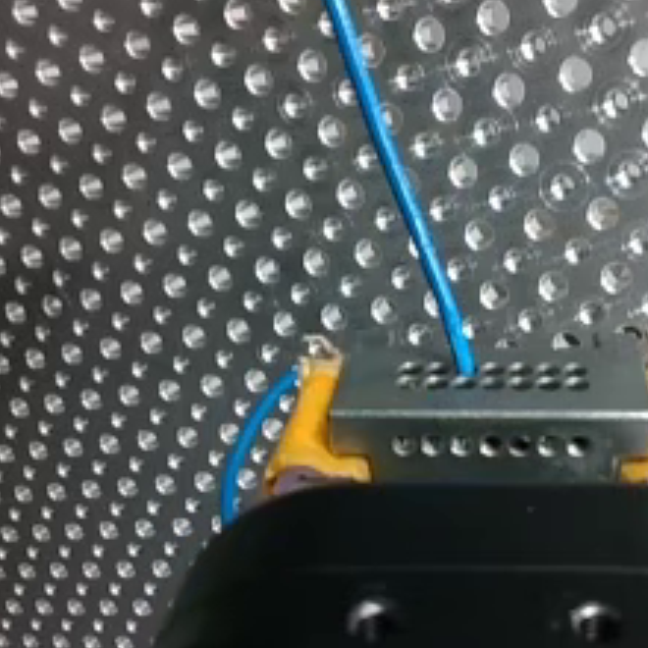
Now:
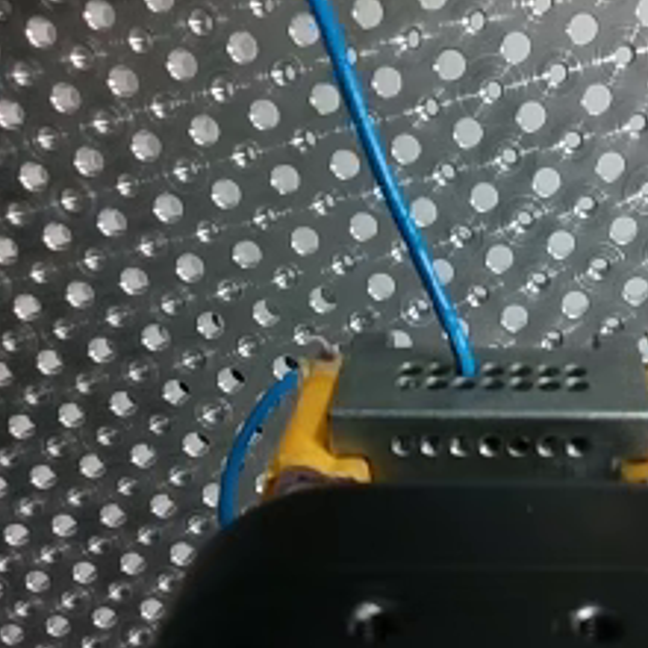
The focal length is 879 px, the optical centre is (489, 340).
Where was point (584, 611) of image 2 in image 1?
on the gripper
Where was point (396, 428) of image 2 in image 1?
moved
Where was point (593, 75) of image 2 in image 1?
out of view
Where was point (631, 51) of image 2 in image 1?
out of view
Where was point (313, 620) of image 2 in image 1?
on the gripper
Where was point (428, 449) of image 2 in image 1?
moved
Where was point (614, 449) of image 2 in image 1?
moved
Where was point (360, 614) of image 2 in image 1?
on the gripper
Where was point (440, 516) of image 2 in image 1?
on the gripper
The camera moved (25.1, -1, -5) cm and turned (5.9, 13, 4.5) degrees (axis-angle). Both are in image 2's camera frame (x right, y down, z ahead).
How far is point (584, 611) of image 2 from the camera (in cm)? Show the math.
Same point in image 1: it moves with the camera, so can't triangulate
Depth ≈ 7.4 cm
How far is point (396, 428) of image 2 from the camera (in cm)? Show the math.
Same point in image 1: it moved, so can't triangulate
Depth ≈ 11.8 cm
